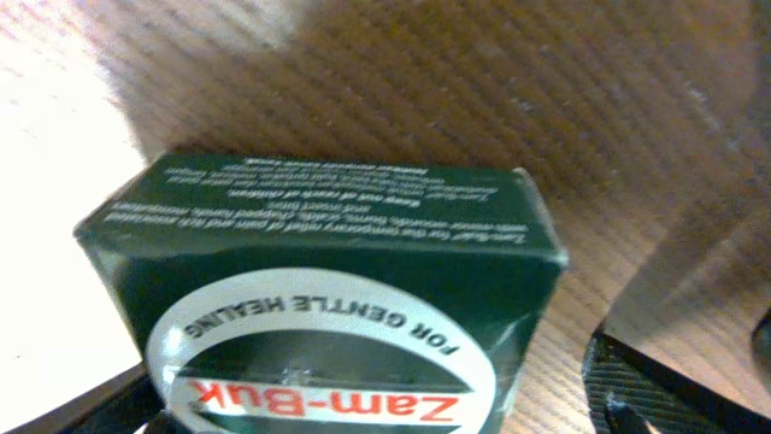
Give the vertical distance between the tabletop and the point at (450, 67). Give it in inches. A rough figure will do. Its height is 0 inches.
